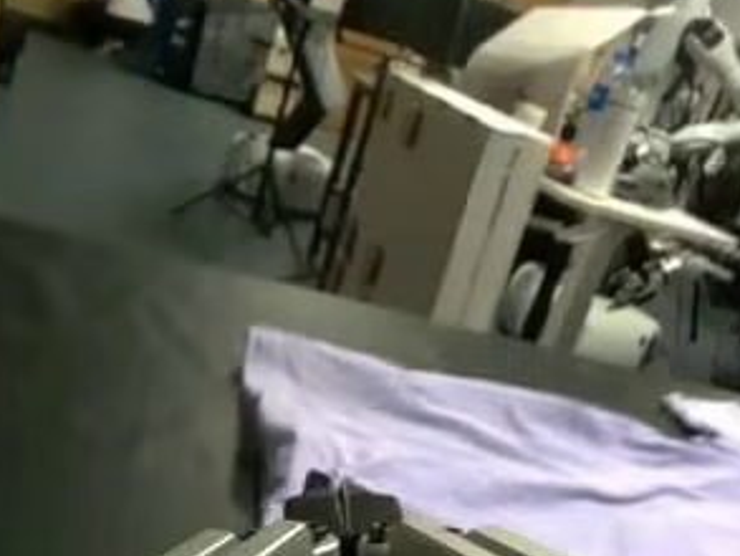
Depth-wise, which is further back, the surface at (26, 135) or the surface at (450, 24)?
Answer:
I think the surface at (26, 135).
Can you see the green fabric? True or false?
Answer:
false
